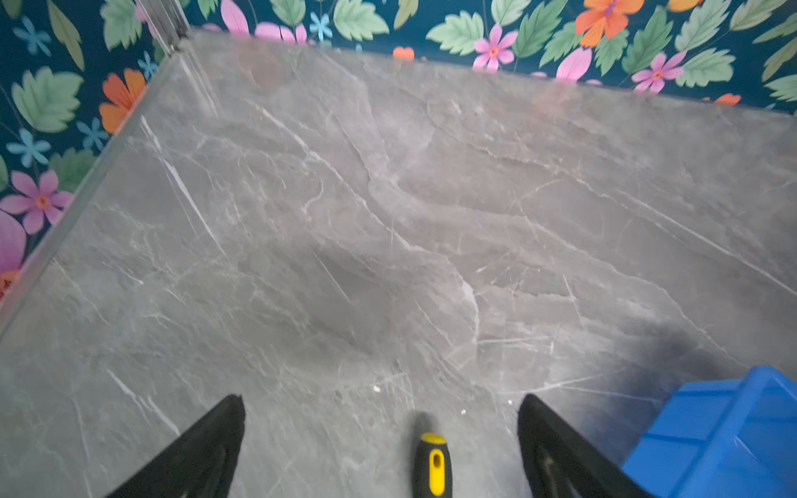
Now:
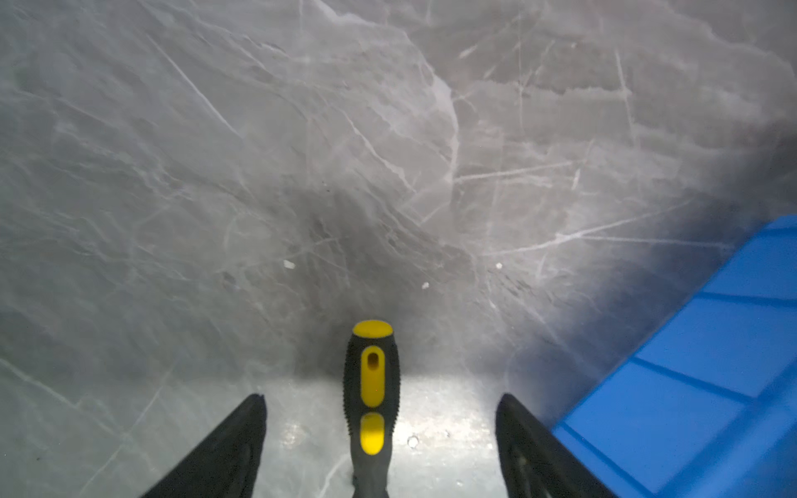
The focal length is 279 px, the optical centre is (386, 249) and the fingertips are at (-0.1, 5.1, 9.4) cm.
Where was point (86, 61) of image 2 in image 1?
[276, 259]
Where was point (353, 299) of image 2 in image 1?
[416, 417]
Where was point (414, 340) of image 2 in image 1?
[457, 453]
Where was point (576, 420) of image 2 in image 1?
out of view
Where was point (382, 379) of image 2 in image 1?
[443, 475]
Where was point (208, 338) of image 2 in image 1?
[320, 438]
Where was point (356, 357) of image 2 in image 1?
[426, 457]
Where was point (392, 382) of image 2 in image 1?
[448, 479]
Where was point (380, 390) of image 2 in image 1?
[442, 483]
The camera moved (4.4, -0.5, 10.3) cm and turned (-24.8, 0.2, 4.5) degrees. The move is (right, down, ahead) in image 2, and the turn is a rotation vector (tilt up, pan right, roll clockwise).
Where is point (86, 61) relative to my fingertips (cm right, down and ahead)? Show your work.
In image 1: (276, 259)
Lens distortion: small
Without the rotation = (276, 259) rotated by (24.8, -0.2, -4.5) degrees = (263, 142)
Parallax in x = 263 - 86 = 177 px
Pixels from centre = 263 - 386 = -123 px
Depth = (focal length * move right - pixels from centre * move ahead) / parallax = (279 * 4.4 - (-123) * 10.3) / 177 = (1227.6 - (-1266.9)) / 177 = 2494.5 / 177 = 14.1 cm
Right of the camera ≈ -15.2 cm
Down from the camera ≈ -9.0 cm
Offset = (right, down, depth) - fingertips = (-15.2, -9.0, 14.1) - (-0.1, 5.1, 9.4) = (-15.1, -14.1, 4.7) cm
Between the fingers? no
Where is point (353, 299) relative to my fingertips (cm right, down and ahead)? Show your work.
In image 1: (416, 417)
Lens distortion: small
Without the rotation = (416, 417) rotated by (24.8, -0.2, -4.5) degrees = (418, 277)
Parallax in x = 418 - 353 = 65 px
Pixels from centre = 418 - 386 = 32 px
Depth = (focal length * move right - pixels from centre * move ahead) / parallax = (279 * 4.4 - 32 * 10.3) / 65 = (1227.6 - 329.6) / 65 = 898 / 65 = 13.8 cm
Right of the camera ≈ -1.6 cm
Down from the camera ≈ 2.3 cm
Offset = (right, down, depth) - fingertips = (-1.6, 2.3, 13.8) - (-0.1, 5.1, 9.4) = (-1.5, -2.8, 4.4) cm
Between the fingers? no
